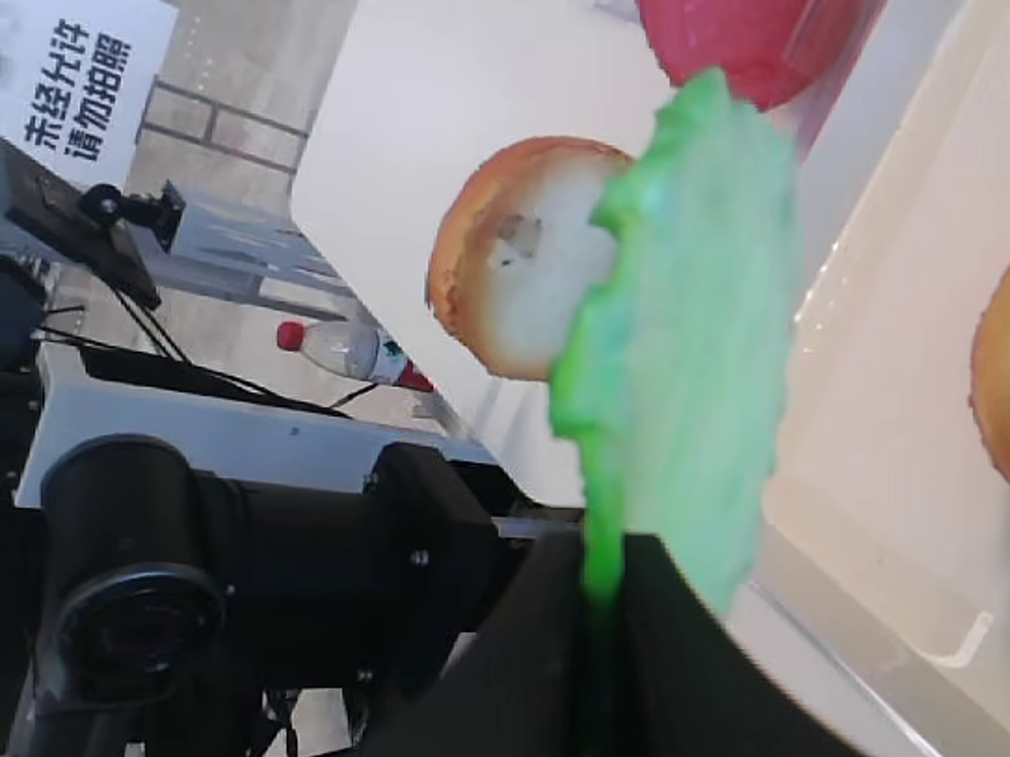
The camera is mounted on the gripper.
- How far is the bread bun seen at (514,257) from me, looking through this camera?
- 321 millimetres.
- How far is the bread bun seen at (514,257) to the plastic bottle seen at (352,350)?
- 847 millimetres.
